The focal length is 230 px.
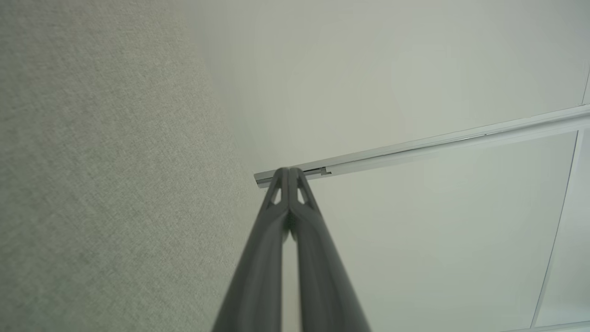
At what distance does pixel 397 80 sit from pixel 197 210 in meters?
0.599

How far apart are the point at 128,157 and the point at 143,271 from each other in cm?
9.0

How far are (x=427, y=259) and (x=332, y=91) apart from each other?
751 mm

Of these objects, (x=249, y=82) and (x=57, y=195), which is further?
(x=249, y=82)

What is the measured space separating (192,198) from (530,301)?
1.336m

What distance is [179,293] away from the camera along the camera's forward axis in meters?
0.196

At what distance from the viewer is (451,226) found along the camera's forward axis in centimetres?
79.3

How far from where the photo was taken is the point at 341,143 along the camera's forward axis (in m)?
0.711

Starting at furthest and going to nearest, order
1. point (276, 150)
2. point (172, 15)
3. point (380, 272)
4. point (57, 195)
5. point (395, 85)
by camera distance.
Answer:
point (380, 272) → point (276, 150) → point (395, 85) → point (172, 15) → point (57, 195)

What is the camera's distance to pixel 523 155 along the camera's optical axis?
665 millimetres

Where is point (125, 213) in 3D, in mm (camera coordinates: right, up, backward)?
(-127, -42, -166)

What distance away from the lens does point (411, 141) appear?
0.685 metres

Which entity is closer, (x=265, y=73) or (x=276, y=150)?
(x=265, y=73)

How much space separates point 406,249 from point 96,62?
39.31 inches

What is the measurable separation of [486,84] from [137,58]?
0.781 meters

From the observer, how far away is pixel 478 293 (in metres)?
0.863

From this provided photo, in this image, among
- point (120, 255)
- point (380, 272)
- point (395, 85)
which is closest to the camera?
point (120, 255)

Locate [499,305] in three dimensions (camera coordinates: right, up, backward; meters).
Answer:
(0.835, -0.602, -0.878)

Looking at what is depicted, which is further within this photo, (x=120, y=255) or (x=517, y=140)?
(x=517, y=140)

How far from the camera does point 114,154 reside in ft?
0.549

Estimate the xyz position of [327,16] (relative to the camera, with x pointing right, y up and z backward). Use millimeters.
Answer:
(81, 358, -570)

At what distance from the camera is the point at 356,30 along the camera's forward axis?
0.577 meters

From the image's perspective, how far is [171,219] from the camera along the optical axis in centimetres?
20.6
